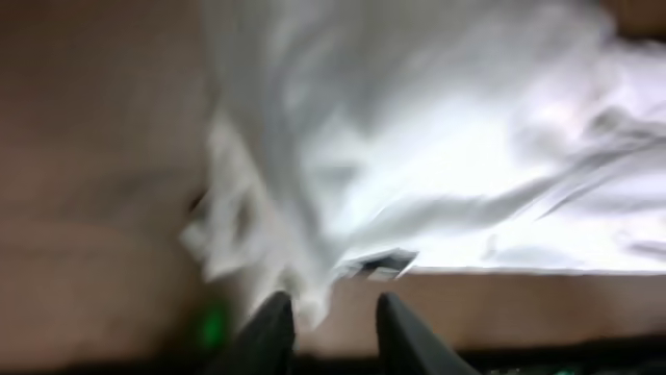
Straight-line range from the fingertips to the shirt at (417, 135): 12 cm.
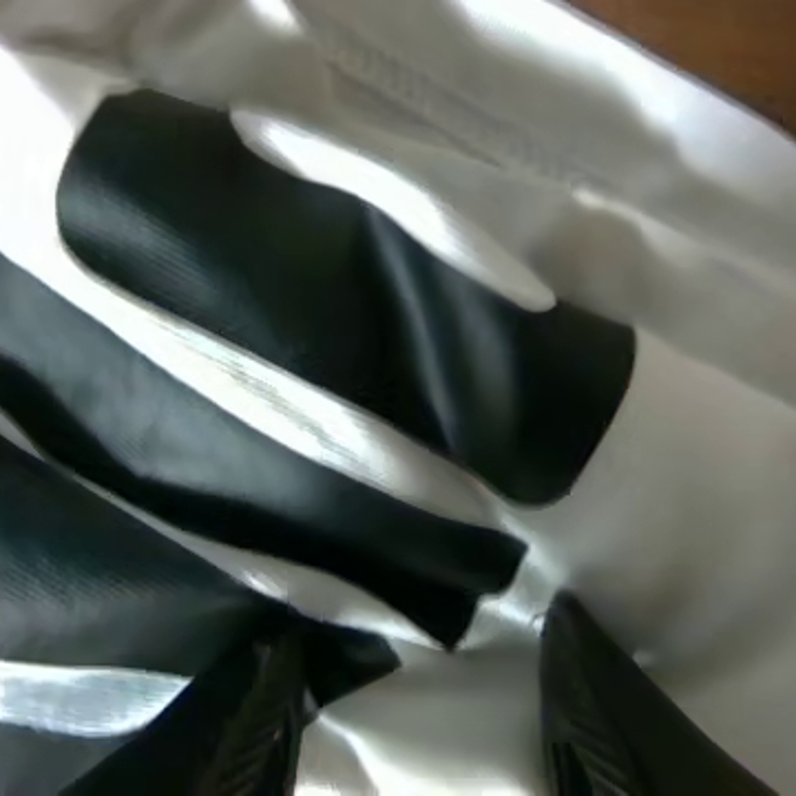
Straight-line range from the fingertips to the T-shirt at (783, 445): 6 cm.
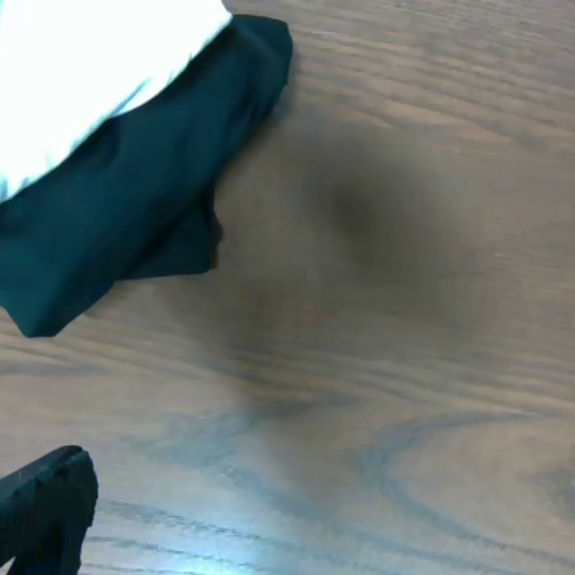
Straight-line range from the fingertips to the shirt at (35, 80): 19 cm.
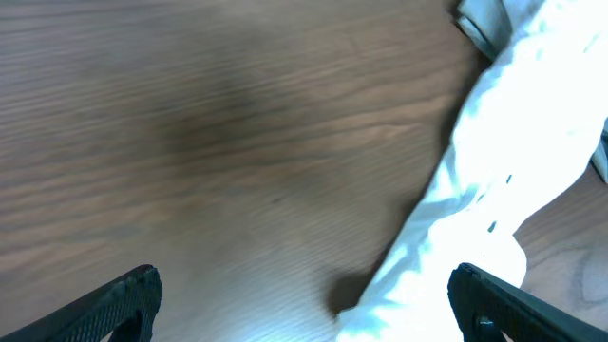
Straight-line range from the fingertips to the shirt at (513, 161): 29 cm.
